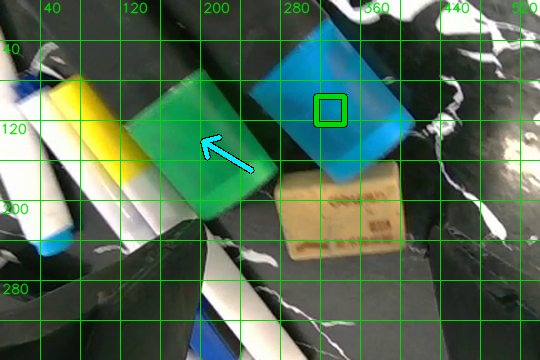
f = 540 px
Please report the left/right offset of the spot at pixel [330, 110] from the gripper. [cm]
right by 0.3 centimeters
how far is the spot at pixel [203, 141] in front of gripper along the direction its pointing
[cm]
0.9 centimeters
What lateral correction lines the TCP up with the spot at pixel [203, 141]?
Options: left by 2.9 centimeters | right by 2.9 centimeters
left by 2.9 centimeters
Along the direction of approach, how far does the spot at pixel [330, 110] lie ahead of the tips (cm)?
0.8 centimeters
